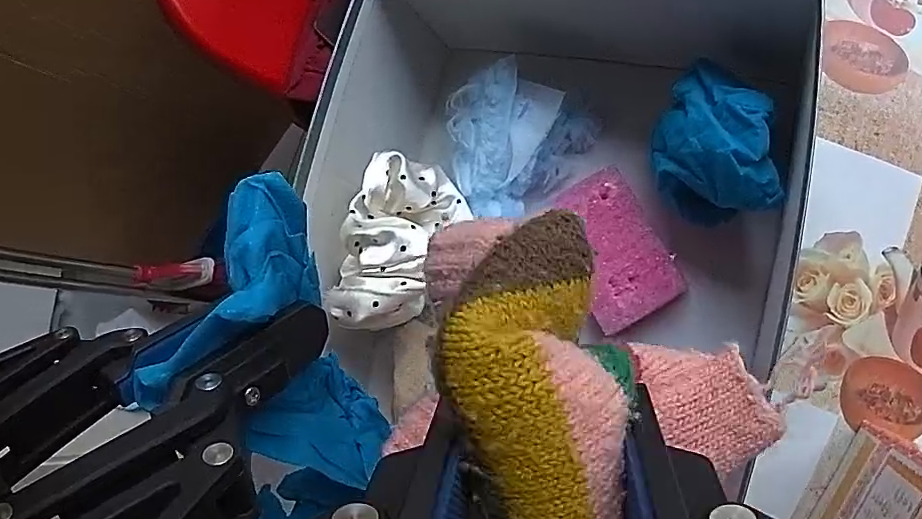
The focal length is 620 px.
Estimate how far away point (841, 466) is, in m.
0.251
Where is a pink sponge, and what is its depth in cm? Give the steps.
Position in the image: (636, 275)
Endpoints: (574, 185), (648, 313)
Size in pixels = √((648 − 574)² + (313 − 185)²) = 148 px
Physical size ≈ 7.1 cm
Depth = focal length × physical size / size in pixels = 620 × 7.1 / 148 = 29.7 cm
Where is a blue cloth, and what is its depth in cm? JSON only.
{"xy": [714, 167], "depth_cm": 23.5}
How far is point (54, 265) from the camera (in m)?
0.676
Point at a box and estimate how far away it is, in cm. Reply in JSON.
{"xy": [602, 27], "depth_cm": 28.3}
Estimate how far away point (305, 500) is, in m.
0.189
